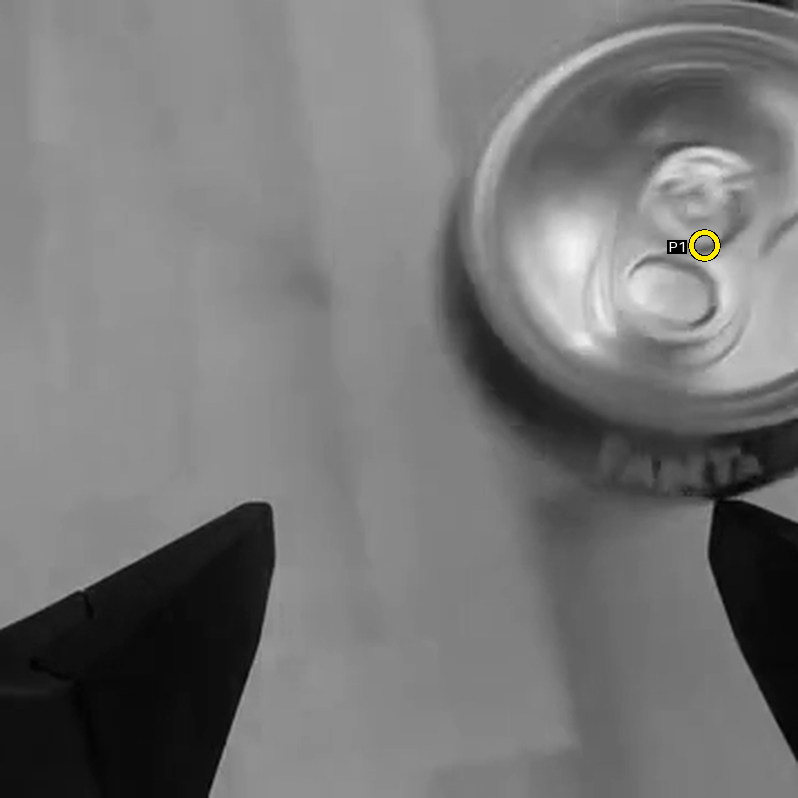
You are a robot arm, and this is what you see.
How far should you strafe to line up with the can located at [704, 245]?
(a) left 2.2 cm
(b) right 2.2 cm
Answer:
b
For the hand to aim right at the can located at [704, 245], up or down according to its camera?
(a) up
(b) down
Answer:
a
